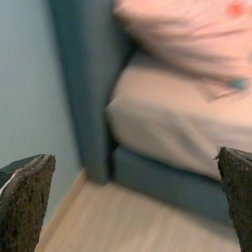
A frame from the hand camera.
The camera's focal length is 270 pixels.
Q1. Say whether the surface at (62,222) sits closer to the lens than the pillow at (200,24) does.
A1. no

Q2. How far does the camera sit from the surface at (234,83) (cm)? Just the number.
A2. 62.6

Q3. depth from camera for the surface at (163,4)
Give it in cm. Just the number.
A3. 58.3

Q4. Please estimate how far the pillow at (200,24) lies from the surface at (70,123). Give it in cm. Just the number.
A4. 42.6

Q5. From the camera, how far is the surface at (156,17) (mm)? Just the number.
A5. 572

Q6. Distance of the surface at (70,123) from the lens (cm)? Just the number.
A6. 77.3

